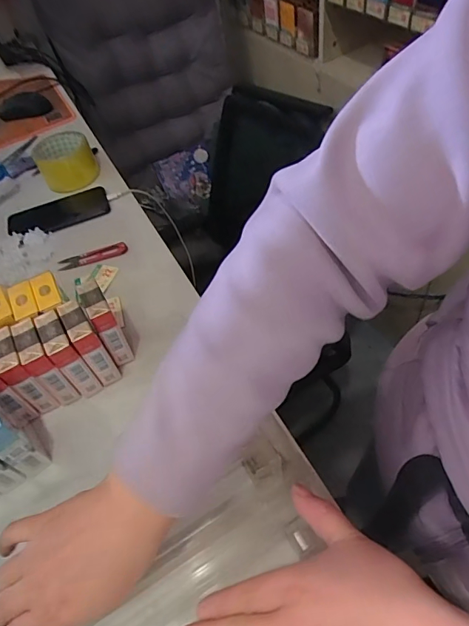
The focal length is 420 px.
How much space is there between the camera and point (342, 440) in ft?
3.835

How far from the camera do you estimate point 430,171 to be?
0.205 metres

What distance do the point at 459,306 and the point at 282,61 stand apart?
1094 mm

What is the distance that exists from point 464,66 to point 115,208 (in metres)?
0.537

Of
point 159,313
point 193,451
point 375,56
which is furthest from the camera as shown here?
point 375,56

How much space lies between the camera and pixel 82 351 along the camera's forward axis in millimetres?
402

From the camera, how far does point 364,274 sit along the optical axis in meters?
0.248

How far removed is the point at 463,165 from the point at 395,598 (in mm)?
226

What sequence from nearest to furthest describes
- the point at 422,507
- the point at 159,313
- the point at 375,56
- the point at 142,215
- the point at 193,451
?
the point at 193,451
the point at 422,507
the point at 159,313
the point at 142,215
the point at 375,56

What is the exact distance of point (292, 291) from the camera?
251mm

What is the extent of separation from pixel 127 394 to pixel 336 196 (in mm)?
310

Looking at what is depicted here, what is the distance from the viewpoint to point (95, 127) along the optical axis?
1173 millimetres

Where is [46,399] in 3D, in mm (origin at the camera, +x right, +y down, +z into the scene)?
(-190, 88, 428)

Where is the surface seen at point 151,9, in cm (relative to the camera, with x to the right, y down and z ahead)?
(-23.4, -85.3, 118.9)

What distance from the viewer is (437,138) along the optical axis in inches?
7.82

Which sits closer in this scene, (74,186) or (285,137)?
(74,186)

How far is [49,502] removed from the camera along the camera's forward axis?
38.7 cm

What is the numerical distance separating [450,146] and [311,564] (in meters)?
0.246

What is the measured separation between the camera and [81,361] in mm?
409

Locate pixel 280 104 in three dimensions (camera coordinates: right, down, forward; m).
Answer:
(0.128, -0.575, 1.169)

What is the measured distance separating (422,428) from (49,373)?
0.337 meters

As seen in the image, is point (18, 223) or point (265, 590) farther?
point (18, 223)

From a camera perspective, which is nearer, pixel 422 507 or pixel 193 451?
pixel 193 451
